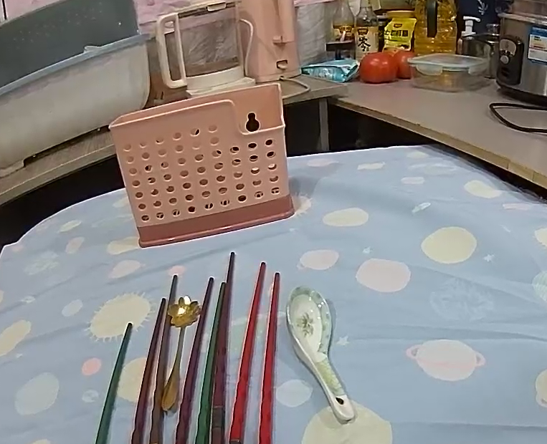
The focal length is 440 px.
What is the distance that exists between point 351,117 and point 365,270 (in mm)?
655

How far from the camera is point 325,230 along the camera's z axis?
46.0 cm

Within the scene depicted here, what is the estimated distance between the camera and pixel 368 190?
1.743ft

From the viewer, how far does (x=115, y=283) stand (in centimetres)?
44.3

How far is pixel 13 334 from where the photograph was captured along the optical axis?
40.0 cm

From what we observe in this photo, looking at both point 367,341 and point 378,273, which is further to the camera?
point 378,273

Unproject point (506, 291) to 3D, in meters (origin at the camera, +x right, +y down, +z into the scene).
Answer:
(0.190, 0.052, 0.326)

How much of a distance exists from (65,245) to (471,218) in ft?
1.646

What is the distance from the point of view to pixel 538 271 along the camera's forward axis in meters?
0.340

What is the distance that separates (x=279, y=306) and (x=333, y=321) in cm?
4.9

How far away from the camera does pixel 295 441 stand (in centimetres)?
23.8

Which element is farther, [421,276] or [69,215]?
[69,215]

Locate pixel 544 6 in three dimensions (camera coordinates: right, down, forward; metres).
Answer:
(0.477, -0.463, 0.689)

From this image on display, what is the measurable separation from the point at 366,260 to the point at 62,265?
0.367 m

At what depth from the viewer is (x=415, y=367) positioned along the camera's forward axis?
27.3 cm

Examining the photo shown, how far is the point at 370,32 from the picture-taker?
1.155m

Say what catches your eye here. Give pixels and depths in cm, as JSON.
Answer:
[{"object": "white ceramic spoon", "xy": [317, 340], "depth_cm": 31.0}, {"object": "light blue planet-print cloth", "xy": [500, 384], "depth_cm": 24.4}, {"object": "gold flower-headed spoon", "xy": [183, 314], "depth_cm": 36.1}, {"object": "rice cooker", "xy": [543, 46], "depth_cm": 71.1}, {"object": "kettle", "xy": [267, 29], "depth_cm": 97.1}, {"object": "pink perforated utensil holder", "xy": [206, 172], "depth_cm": 47.7}]

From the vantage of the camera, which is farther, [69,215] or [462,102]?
[462,102]
